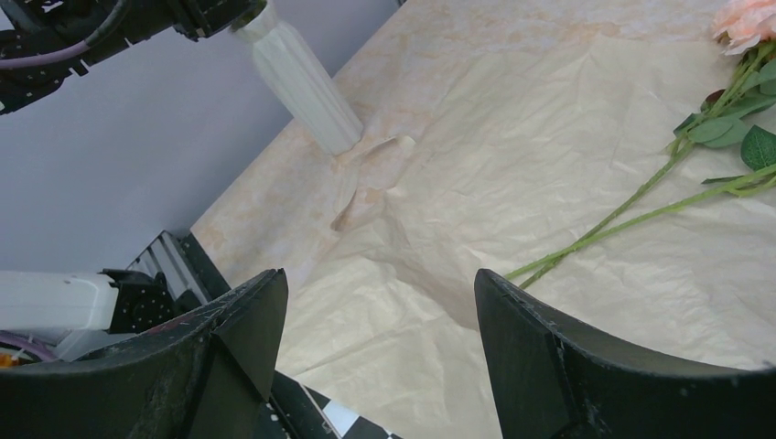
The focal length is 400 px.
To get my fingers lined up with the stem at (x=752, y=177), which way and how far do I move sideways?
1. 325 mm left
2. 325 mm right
2.
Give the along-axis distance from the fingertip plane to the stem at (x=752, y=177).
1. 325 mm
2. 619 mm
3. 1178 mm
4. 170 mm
4.
